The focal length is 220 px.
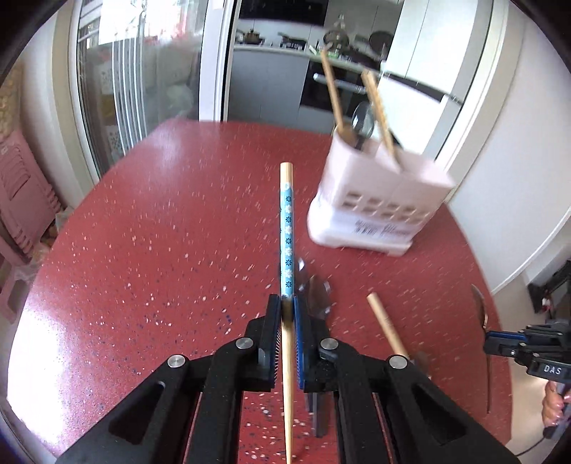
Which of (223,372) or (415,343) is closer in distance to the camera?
(223,372)

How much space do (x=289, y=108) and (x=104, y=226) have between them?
188.5 centimetres

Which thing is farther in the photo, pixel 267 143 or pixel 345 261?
pixel 267 143

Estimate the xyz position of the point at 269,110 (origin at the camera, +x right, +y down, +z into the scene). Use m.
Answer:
(-0.166, -1.196, 1.716)

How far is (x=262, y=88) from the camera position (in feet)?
5.114

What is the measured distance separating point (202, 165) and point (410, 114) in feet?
2.609

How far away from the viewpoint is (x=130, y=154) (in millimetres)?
350

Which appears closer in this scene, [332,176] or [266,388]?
[266,388]

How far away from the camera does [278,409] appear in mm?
147

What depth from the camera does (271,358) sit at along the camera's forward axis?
7.2cm

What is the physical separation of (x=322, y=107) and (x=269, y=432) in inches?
80.14

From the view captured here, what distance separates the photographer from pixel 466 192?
1.532ft

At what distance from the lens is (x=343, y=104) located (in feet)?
5.213

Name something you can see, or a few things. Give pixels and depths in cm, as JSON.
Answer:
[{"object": "metal spoon", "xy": [362, 122], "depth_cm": 21.7}, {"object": "wooden chopstick", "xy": [286, 228], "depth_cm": 12.3}, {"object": "pale pink utensil caddy", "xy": [375, 200], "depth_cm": 20.4}]

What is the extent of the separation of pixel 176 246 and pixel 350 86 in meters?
1.868

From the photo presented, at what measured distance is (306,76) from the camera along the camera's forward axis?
1439 millimetres

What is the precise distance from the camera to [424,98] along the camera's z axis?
1.784ft

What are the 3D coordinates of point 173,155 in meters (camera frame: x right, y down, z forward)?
(-0.220, -0.169, 0.357)
